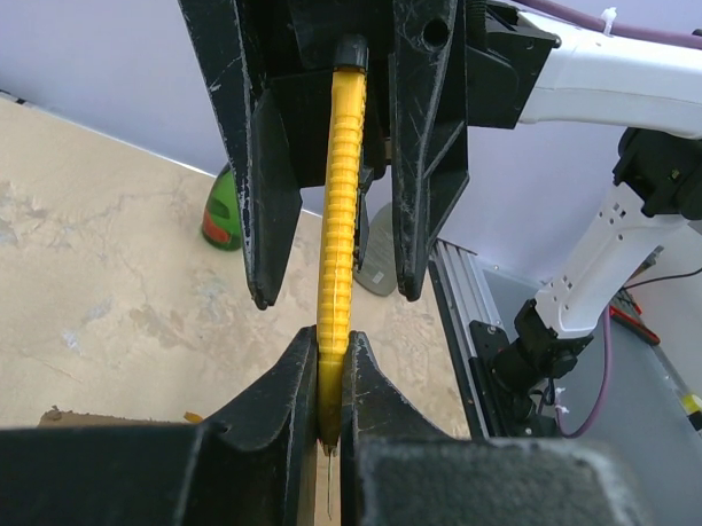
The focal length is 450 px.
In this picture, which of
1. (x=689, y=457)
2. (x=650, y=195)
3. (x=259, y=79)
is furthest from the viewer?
(x=689, y=457)

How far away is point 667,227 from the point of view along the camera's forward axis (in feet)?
1.352

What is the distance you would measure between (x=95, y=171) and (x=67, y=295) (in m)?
0.203

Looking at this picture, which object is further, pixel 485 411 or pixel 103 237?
pixel 485 411

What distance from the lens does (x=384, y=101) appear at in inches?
6.94

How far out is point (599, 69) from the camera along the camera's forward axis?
0.918ft

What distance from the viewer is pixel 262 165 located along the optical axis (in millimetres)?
147

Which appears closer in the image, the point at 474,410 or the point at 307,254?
the point at 474,410

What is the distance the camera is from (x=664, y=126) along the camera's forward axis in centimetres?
32.5

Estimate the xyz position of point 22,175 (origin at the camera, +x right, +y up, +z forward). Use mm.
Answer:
(-371, 98, 505)

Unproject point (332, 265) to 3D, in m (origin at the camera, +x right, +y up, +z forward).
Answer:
(-0.005, -0.001, 0.126)

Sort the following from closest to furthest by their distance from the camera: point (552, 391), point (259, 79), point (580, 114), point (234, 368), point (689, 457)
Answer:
point (259, 79) < point (580, 114) < point (234, 368) < point (552, 391) < point (689, 457)

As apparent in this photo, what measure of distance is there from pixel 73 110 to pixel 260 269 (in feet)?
2.173

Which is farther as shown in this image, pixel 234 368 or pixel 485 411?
pixel 485 411

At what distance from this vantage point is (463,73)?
0.528 ft

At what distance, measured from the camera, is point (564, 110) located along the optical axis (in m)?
0.294

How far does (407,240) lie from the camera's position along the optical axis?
131 millimetres

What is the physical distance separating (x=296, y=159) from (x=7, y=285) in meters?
0.372

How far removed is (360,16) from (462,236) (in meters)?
0.717

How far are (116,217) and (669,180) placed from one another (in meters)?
0.572

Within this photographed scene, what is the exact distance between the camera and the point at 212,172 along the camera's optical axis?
71.6cm

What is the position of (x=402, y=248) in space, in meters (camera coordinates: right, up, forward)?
(0.015, 0.004, 0.131)

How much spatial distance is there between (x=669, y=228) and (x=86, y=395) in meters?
0.547
